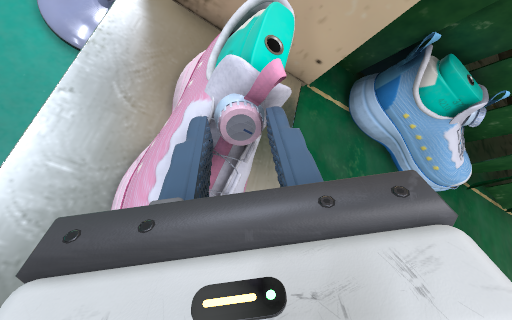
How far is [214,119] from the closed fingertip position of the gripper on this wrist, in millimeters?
19

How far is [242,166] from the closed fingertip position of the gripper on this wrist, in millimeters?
35

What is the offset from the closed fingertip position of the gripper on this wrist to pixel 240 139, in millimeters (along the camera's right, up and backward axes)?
(1, -9, 0)

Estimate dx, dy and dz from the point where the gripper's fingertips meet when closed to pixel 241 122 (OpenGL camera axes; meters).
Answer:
(0.002, 0.001, 0.006)

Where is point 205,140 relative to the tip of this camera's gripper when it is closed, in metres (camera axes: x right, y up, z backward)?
(-0.016, -0.011, 0.023)

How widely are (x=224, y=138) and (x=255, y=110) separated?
0.026m

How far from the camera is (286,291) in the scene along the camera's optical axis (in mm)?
53

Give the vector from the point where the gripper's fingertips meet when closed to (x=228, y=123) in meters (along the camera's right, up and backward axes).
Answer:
(-0.006, 0.000, 0.007)

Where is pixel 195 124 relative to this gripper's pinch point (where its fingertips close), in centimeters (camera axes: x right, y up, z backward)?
(-2.3, -0.1, 1.6)

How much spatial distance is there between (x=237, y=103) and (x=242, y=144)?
0.087 feet

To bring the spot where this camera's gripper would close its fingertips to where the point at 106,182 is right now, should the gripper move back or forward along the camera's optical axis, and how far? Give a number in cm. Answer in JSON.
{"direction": "forward", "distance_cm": 5.2}

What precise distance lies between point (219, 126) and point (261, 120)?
0.084 feet

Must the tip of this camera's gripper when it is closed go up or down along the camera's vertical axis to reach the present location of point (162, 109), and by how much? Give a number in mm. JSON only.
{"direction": "up", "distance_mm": 28}

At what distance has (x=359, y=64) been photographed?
1.274 ft

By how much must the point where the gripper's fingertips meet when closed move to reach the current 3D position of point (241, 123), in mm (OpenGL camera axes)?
(2, 1, 6)

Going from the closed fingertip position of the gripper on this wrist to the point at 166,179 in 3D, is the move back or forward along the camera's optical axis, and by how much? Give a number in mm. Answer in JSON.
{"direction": "back", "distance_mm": 53}

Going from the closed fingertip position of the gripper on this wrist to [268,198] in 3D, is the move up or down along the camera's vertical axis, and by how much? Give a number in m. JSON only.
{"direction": "down", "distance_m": 0.033}

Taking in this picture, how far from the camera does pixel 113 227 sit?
0.239 feet

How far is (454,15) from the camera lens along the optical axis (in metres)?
0.278

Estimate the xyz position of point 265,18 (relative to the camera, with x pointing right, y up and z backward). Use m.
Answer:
(0.006, 0.093, -0.171)
